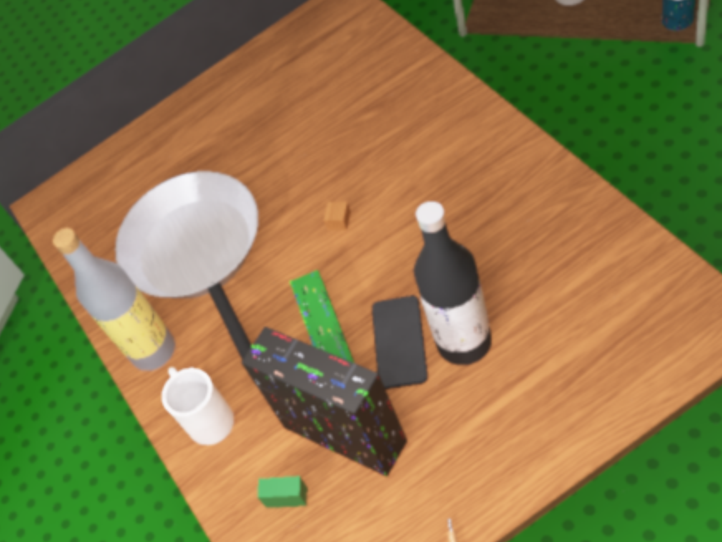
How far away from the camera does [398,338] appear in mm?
1409

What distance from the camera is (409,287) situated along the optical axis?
4.795 ft

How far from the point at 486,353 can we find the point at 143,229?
0.607 meters

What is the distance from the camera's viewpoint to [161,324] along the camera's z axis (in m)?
1.451

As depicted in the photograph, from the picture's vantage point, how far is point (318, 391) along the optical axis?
3.842ft

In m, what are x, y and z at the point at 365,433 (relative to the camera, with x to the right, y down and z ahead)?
(0.005, 0.194, 1.192)

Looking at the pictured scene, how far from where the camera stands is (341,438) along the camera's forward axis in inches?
49.74

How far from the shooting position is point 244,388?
1427 mm

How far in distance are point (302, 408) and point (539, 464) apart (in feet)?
1.002

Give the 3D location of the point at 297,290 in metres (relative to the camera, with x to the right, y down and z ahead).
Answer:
(-0.093, 0.029, 1.456)

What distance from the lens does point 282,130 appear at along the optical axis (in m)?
1.688

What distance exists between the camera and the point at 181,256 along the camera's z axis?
5.190ft

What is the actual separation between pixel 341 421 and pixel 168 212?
59.7 cm

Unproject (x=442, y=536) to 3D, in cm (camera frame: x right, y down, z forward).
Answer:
(10.2, 33.0, 125.0)

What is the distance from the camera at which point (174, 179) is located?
162.2 cm
